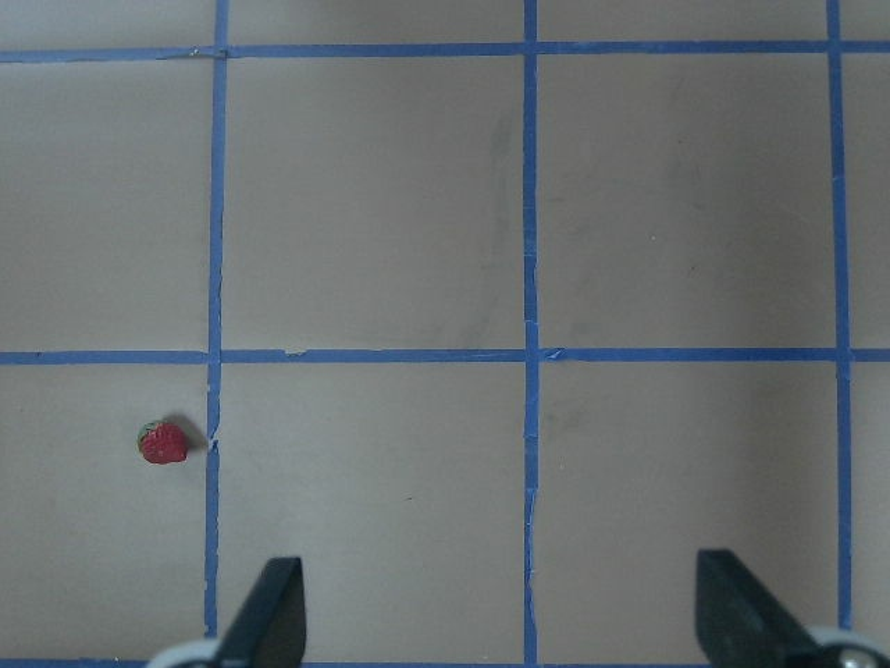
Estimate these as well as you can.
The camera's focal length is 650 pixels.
Which direction and how far sideways to align the fingertips with the red strawberry in inches? Digits only. Positive means right. -8.7
How far forward is the red strawberry, measured from the fingertips along where the gripper points in inches? Digits only. 11.9
